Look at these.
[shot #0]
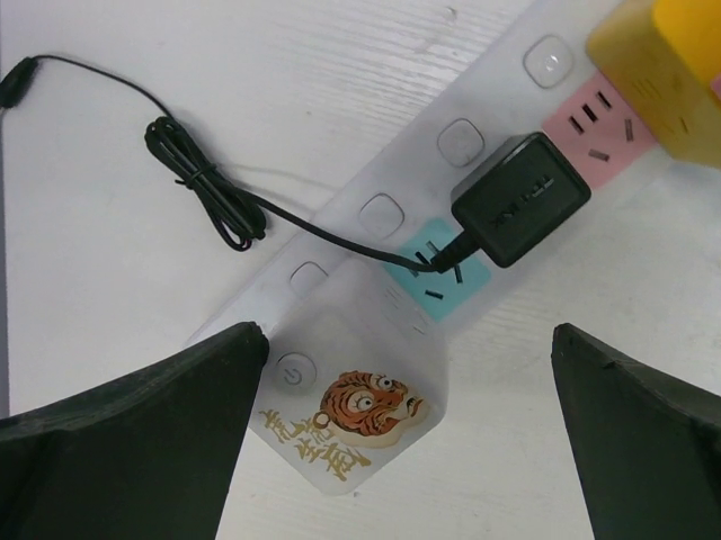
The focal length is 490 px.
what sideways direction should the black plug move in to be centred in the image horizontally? left
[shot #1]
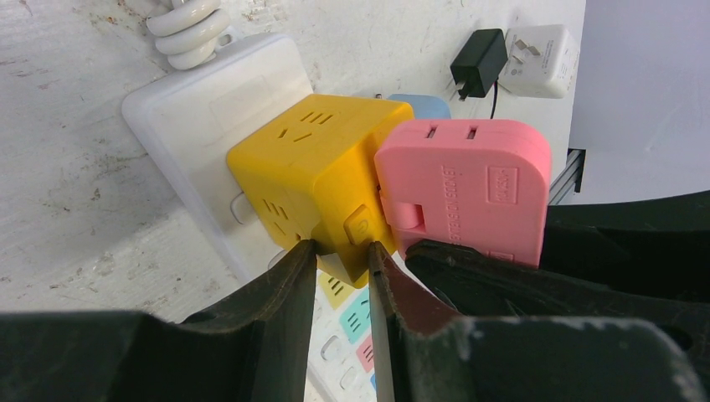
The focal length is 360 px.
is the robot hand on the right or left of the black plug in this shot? left
